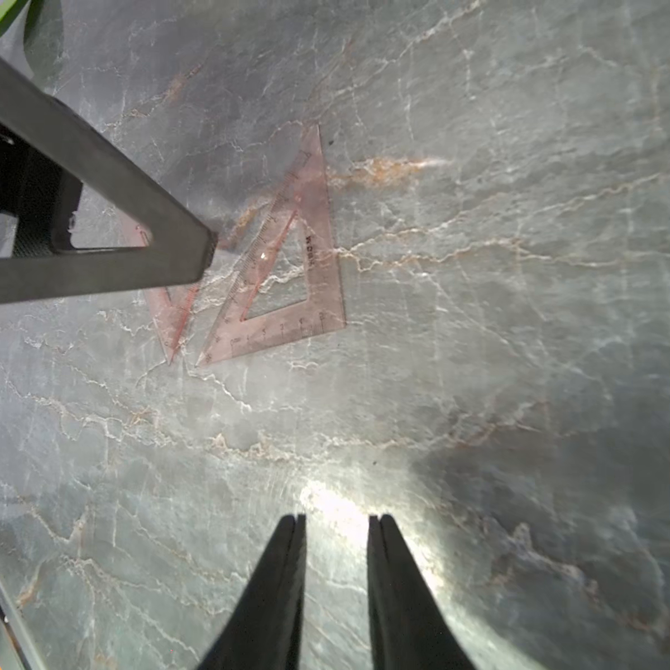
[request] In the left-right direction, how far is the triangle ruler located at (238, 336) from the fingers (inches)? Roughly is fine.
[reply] Approximately 2 inches to the left.
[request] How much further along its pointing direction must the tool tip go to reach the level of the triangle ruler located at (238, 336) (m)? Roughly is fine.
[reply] About 0.09 metres along the axis.
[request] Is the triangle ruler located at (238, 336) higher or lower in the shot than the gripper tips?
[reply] The triangle ruler located at (238, 336) is higher in the shot.
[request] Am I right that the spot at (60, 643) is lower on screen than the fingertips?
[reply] Yes.
